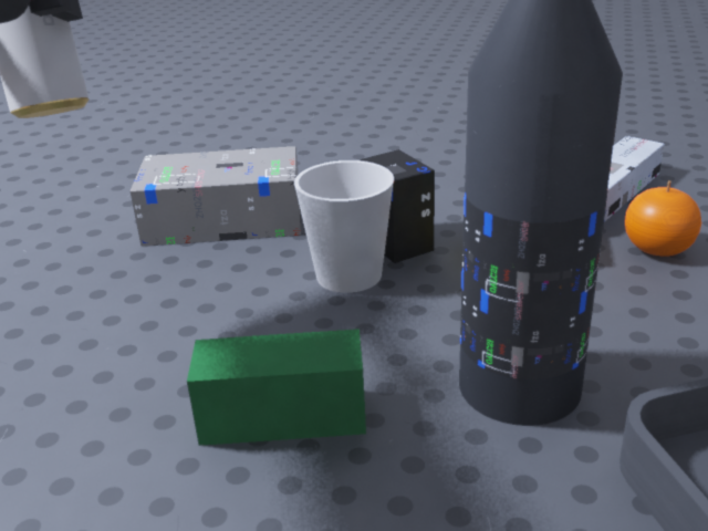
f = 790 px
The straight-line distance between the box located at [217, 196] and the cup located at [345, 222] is 17.4 centimeters.
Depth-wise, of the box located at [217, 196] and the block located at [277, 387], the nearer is the block.
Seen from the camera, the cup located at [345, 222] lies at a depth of 65.4 centimeters.
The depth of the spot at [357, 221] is 65.5 centimeters.
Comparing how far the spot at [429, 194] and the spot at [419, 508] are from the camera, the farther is the spot at [429, 194].
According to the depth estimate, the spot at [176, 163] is 81.7 centimeters from the camera.
